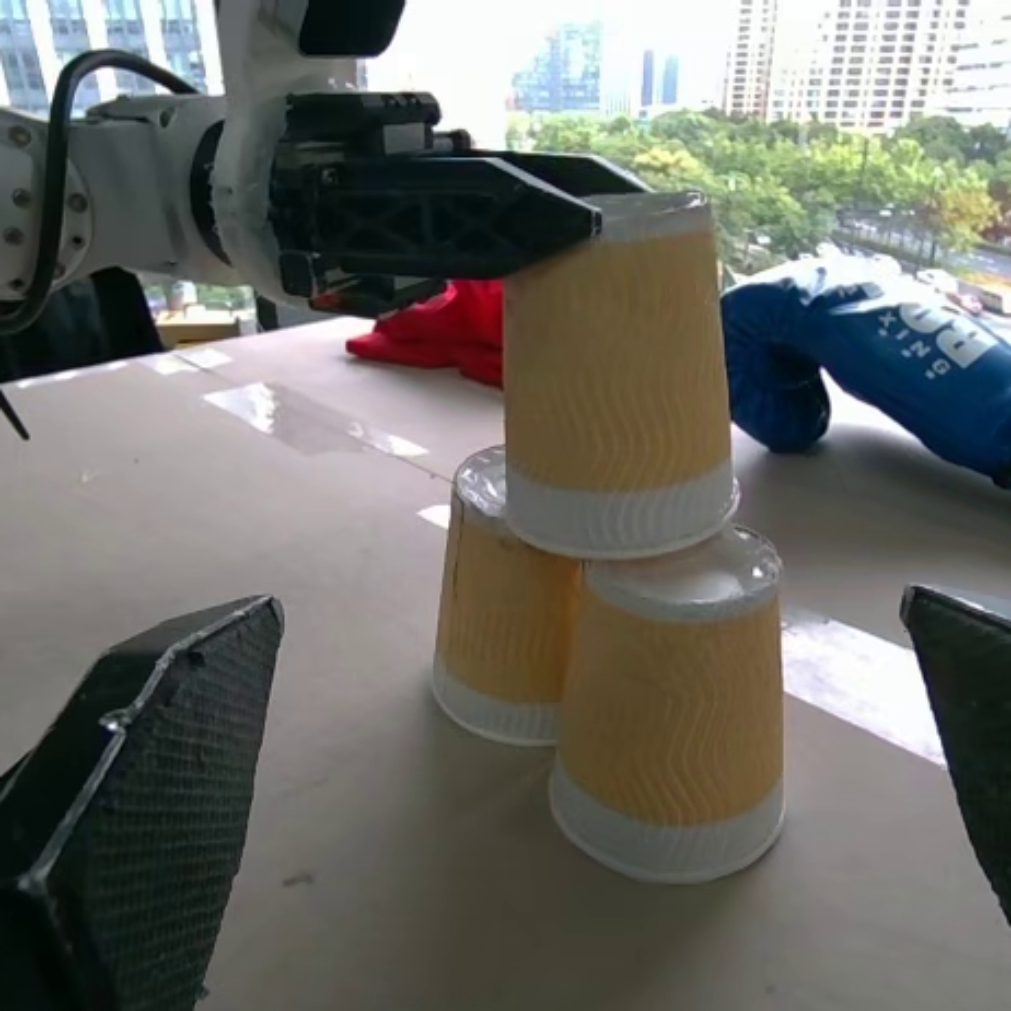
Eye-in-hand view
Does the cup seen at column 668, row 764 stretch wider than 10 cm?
no
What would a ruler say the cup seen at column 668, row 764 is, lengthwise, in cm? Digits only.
8.9
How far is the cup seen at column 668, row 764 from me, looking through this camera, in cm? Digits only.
22.8
